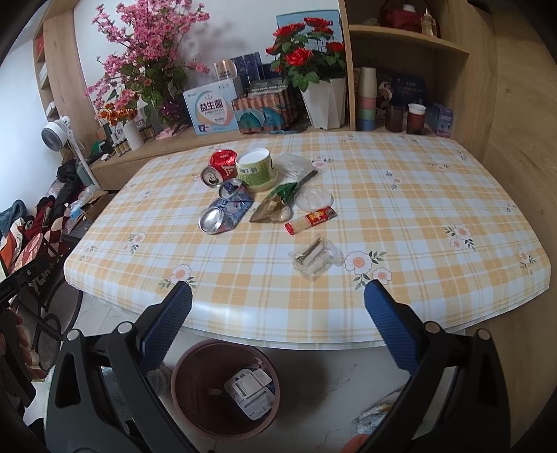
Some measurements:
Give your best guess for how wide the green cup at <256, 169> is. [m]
about 0.076 m
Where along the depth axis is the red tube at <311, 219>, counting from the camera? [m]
about 0.341 m
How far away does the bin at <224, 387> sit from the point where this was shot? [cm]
about 50.9 cm
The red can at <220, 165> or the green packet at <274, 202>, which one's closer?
the green packet
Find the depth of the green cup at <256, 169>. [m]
about 0.401 m
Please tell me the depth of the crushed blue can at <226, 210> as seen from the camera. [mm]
about 389 mm
